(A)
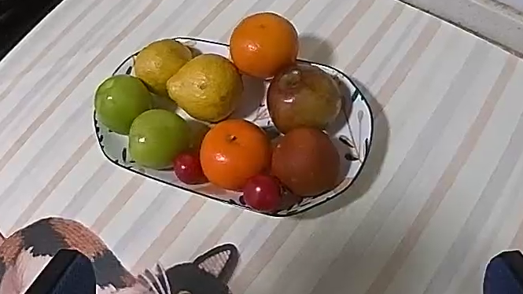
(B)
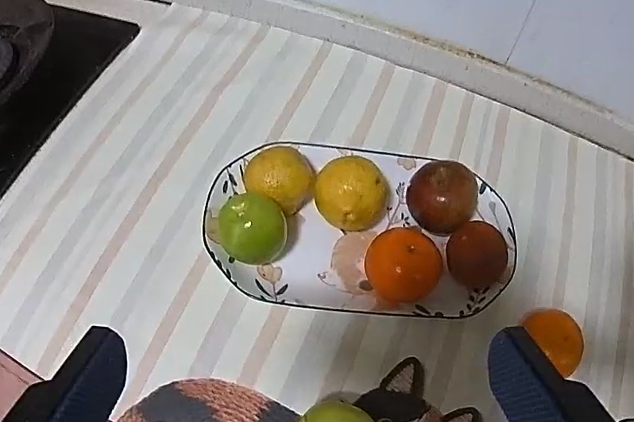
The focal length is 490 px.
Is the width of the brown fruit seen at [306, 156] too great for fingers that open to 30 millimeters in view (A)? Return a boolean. True
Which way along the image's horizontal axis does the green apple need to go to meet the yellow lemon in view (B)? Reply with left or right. Right
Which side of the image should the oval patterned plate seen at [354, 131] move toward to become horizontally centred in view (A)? Left
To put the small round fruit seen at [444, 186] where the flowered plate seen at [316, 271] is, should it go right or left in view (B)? Left
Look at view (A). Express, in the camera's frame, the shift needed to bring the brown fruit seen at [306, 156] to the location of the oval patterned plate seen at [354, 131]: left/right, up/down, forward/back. Right 45 millimeters, up 18 millimeters and forward 53 millimeters
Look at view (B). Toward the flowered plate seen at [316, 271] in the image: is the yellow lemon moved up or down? Down
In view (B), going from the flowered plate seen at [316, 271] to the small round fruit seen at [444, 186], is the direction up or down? Up
